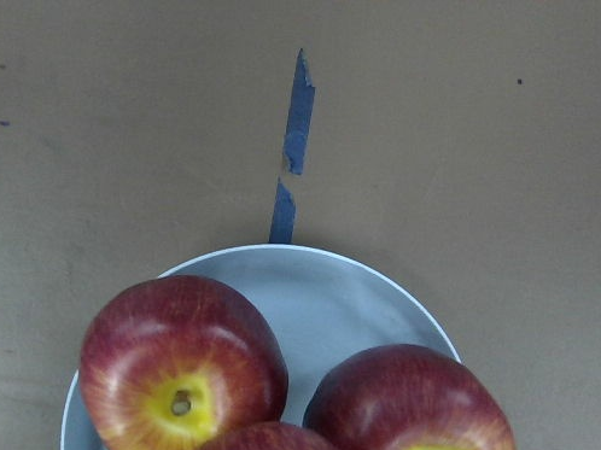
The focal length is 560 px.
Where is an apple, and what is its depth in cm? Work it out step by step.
Location: (184, 367)
Opposite edges: (94, 426), (261, 313)
Span in pixels = √((261 − 94)² + (426 − 313)²) = 202 px
Physical span ≈ 7.0 cm
Depth = focal length × physical span / span in pixels = 560 × 7.0 / 202 = 19.4 cm
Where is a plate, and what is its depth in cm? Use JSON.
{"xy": [328, 307], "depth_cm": 24.8}
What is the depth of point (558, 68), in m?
0.25
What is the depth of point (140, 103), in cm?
24.4
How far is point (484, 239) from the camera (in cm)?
25.4
